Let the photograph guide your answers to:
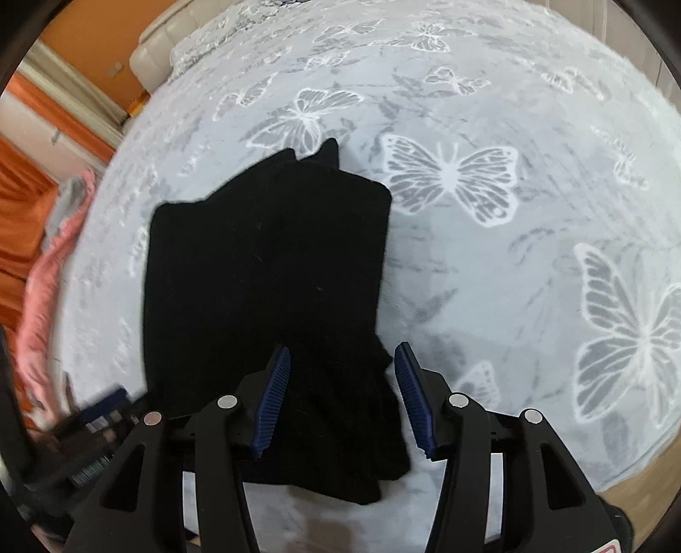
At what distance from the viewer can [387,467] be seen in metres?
0.124

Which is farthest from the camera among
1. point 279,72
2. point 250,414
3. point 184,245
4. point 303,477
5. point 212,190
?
point 279,72

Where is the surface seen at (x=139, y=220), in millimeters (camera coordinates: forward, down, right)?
(348, -114, -347)

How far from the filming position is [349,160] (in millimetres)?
210

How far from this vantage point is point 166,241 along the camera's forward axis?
206 millimetres

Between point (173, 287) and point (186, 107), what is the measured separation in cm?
63.3

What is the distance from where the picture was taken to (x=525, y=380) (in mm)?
120

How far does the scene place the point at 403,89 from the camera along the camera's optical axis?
221mm

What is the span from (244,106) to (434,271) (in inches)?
15.25

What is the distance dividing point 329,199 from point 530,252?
0.135 meters

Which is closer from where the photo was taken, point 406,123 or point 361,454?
point 361,454

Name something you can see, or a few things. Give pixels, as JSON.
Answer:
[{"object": "pink cloth", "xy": [47, 289]}]

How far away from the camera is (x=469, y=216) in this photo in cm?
16.1

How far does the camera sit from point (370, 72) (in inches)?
9.87

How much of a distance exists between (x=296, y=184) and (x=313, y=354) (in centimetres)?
11.1

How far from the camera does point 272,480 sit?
0.422 feet

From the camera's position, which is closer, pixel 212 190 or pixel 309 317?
pixel 309 317

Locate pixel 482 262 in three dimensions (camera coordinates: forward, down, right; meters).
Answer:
(0.150, -0.015, 0.088)
